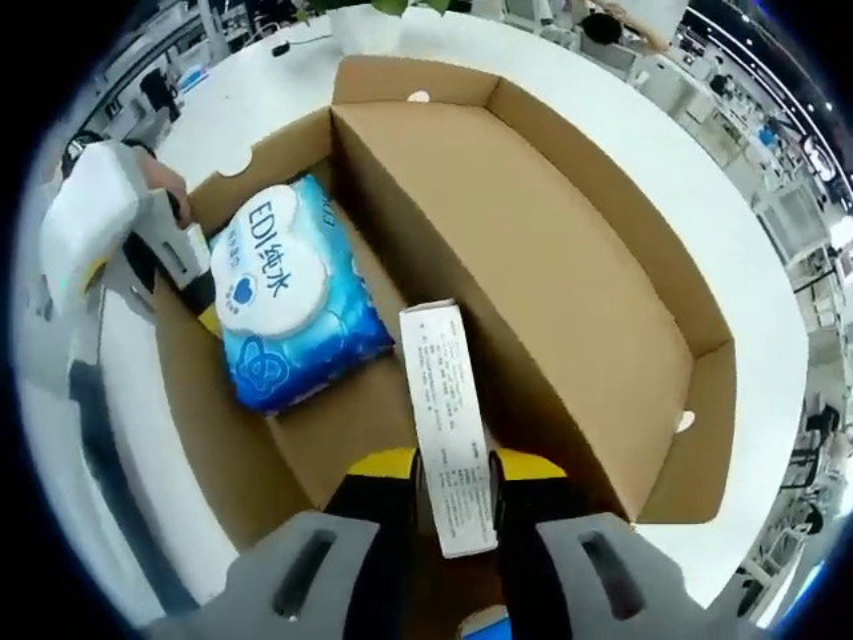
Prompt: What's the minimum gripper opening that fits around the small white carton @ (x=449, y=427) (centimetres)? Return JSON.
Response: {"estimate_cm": 2.9}

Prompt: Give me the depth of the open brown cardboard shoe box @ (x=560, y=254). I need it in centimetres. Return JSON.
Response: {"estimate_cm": 13.1}

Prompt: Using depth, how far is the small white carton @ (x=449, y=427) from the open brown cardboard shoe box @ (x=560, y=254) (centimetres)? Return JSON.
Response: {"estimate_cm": 9.9}

